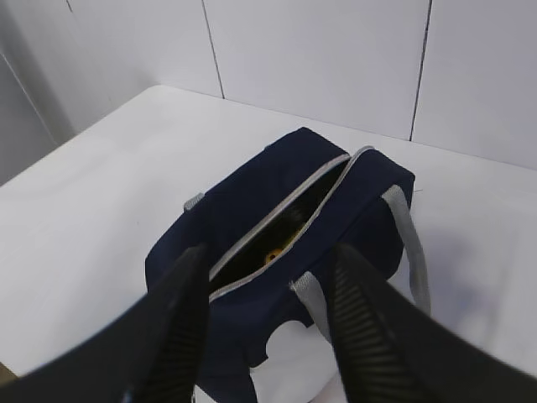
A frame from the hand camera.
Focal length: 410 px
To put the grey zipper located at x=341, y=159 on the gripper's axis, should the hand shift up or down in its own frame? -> down
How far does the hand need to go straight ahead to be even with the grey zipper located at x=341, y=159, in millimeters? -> approximately 251 mm
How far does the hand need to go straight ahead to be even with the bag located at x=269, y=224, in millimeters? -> approximately 208 mm
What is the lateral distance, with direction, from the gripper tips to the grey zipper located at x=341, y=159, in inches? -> right 2.9 in
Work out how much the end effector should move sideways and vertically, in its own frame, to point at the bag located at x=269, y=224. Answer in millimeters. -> right 7 mm, down 103 mm
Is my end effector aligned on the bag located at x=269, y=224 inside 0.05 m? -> no
